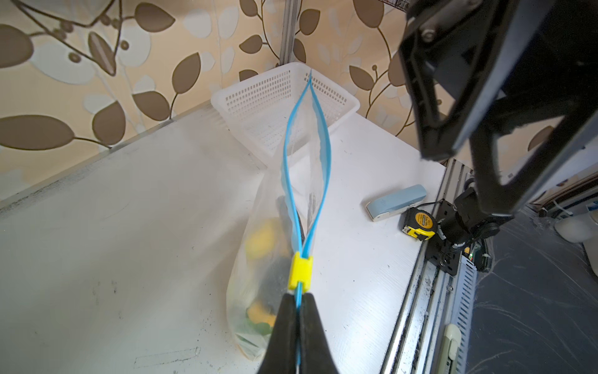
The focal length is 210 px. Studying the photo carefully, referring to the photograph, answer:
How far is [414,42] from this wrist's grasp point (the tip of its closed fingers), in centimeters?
14.9

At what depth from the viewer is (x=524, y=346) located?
0.415 m

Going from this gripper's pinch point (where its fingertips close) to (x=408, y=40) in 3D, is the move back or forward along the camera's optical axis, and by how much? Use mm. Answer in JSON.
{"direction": "forward", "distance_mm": 30}

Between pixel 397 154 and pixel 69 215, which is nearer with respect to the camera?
pixel 69 215

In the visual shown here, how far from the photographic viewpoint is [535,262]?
0.536 m

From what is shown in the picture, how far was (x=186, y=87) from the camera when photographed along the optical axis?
0.598 meters

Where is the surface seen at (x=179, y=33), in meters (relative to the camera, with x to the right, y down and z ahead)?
(-0.292, -0.352, 0.508)

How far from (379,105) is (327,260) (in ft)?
1.929

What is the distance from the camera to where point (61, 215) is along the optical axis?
0.398 metres

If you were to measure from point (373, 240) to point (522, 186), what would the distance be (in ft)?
1.338

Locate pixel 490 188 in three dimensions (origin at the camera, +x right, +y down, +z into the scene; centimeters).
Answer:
(10.7, 0.1, 11.5)

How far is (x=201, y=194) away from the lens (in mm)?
475

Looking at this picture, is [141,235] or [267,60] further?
[267,60]

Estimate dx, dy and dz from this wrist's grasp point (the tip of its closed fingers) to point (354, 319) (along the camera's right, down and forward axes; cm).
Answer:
(10.8, 18.3, 29.7)

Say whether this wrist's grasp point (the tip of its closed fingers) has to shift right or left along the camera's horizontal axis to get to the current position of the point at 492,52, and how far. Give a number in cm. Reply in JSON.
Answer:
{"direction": "right", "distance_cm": 7.9}

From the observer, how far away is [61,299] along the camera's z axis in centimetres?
33.1

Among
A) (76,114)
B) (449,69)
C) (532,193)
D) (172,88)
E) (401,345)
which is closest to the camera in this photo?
(532,193)

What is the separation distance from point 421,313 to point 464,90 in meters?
0.461

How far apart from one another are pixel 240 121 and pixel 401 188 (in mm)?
491

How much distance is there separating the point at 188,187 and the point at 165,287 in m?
0.200

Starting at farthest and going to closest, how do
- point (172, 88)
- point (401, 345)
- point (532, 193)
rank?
point (172, 88) → point (401, 345) → point (532, 193)

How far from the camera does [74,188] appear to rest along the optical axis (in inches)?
16.96

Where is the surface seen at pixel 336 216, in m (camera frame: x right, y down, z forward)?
(0.093, 0.067, 0.505)

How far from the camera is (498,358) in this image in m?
0.395

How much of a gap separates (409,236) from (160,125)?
721mm

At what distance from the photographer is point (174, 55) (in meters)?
0.524
